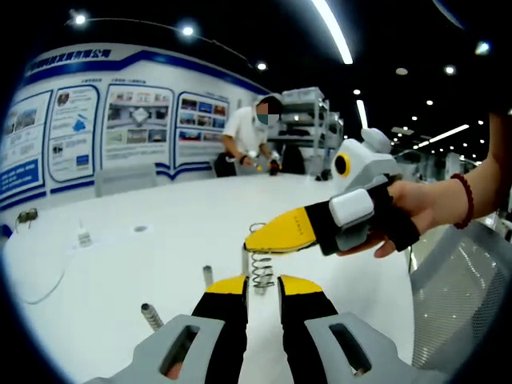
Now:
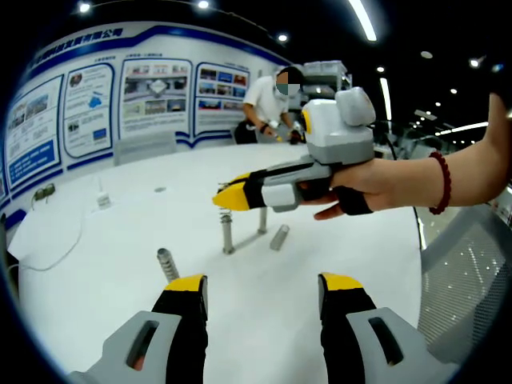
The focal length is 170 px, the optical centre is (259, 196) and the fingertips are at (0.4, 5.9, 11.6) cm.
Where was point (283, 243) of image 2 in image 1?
[268, 287]
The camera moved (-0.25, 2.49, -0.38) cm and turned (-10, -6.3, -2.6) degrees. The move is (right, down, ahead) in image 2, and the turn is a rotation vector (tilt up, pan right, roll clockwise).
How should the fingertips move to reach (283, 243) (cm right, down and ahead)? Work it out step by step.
Same point in image 1: (268, 287)
Lens distortion: too large to triangulate
Depth by eye ≈ 25.3 cm
Right of the camera ≈ 3.6 cm
Down from the camera ≈ 7.2 cm
From the fingertips = (right, down, depth) - fingertips = (3.6, 7.2, 25.3) - (0.4, 5.9, 11.6) = (3.2, 1.3, 13.7) cm
Between the fingers? no
